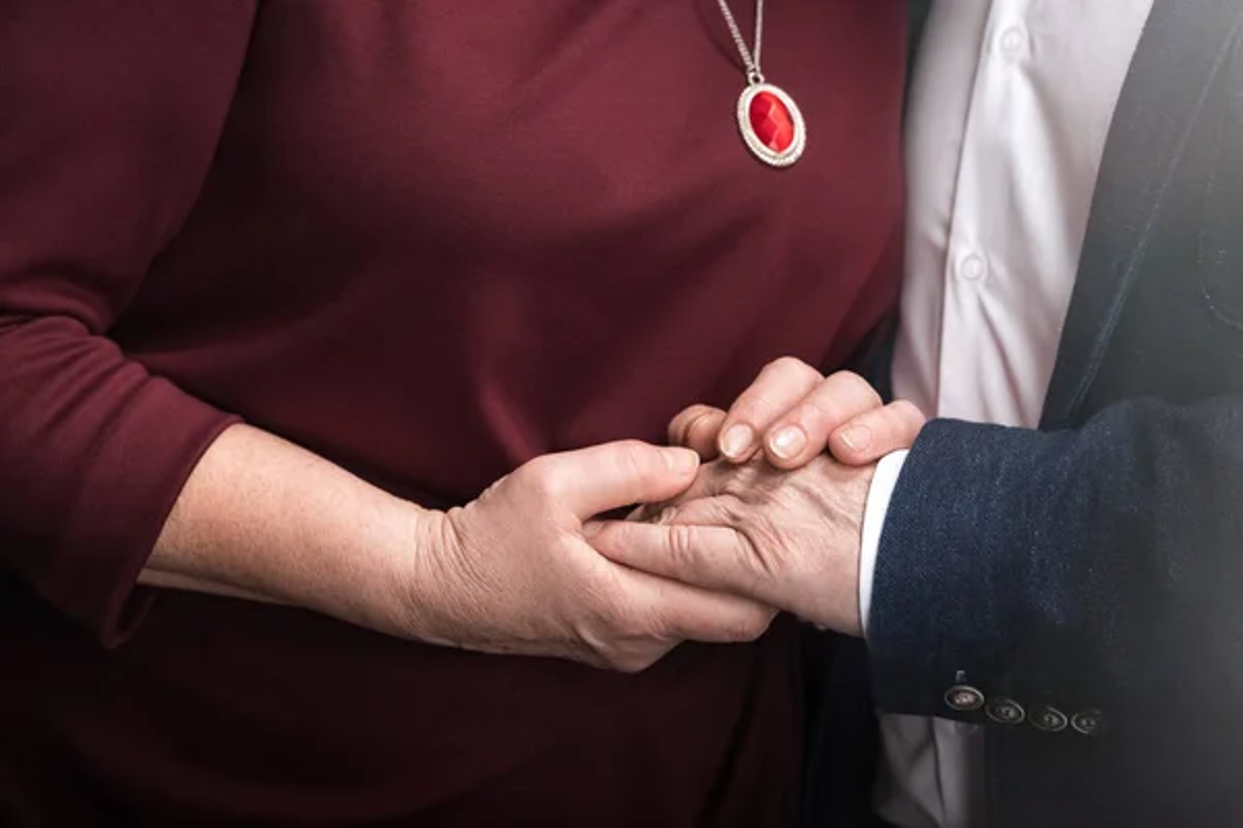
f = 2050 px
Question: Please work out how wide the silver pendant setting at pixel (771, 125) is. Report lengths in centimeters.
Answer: 2.7 cm.

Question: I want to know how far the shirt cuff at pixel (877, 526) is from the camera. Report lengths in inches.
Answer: 32.4 in.

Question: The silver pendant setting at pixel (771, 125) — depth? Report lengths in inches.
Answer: 34.9 in.

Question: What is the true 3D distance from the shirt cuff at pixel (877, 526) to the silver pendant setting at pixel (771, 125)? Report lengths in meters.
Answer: 0.185 m.

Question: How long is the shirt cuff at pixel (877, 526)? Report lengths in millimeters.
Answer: 74 mm.

